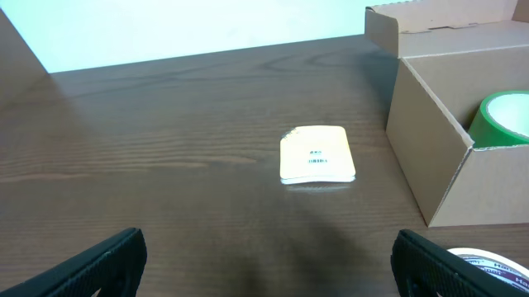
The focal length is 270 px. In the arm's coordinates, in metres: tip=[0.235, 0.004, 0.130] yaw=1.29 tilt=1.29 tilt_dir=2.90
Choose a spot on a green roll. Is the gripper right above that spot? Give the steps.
Green roll: pixel (498, 129)
Spot straight below the gripper: below the image
Error right in the image ≈ 0.206 m
Error up in the image ≈ 0.149 m
Image right, in the arm's axes = (cos(yaw), sin(yaw)) = (cos(1.29), sin(1.29)) = (0.277, 0.961)
Image up, in the arm's axes = (-sin(yaw), cos(yaw)) = (-0.961, 0.277)
Move = error right · image right + error up · image up = 0.206 · (0.277, 0.961) + 0.149 · (-0.961, 0.277) = (-0.086, 0.239) m
Goal = tip + move = (0.235, 0.004) + (-0.086, 0.239) = (0.149, 0.243) m
Length of the move = √((-0.086)² + 0.239²) = 0.254 m
Lined up (within 0.02 m)? 0.254 ≥ 0.02, so no
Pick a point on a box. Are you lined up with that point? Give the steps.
Box: pixel (458, 40)
Spot straight below the gripper: below the image
Error right in the image ≈ 0.215 m
Error up in the image ≈ 0.265 m
Image right, in the arm's axes = (cos(yaw), sin(yaw)) = (cos(1.29), sin(1.29)) = (0.277, 0.961)
Image up, in the arm's axes = (-sin(yaw), cos(yaw)) = (-0.961, 0.277)
Move = error right · image right + error up · image up = 0.215 · (0.277, 0.961) + 0.265 · (-0.961, 0.277) = (-0.195, 0.280) m
Goal = tip + move = (0.235, 0.004) + (-0.195, 0.280) = (0.040, 0.284) m
Length of the move = √((-0.195)² + 0.280²) = 0.341 m
Lined up (within 0.02 m)? 0.341 ≥ 0.02, so no
